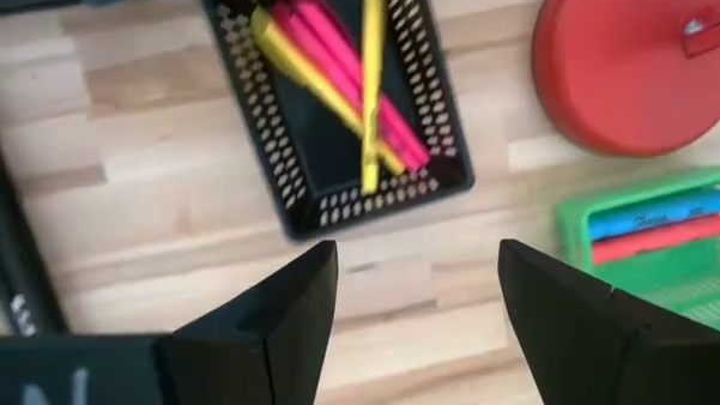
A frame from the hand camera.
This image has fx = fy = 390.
> To grab the blue marker at (653, 213), should the gripper move toward the left or right side of the image?
right
> Panning which way, right or left, would carry the blue marker at (653, 213) out of view before it ever reaches the centre?
left
